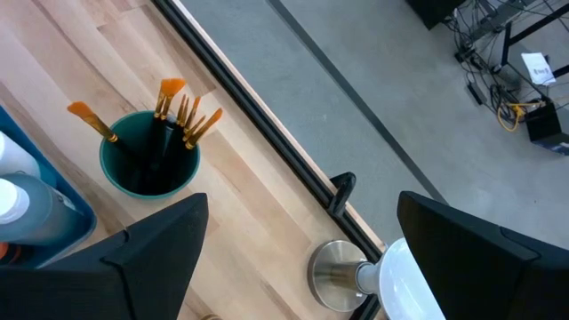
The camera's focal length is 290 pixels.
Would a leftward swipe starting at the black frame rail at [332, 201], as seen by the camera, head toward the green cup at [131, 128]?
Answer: yes
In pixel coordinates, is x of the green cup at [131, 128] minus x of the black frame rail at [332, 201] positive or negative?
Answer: negative
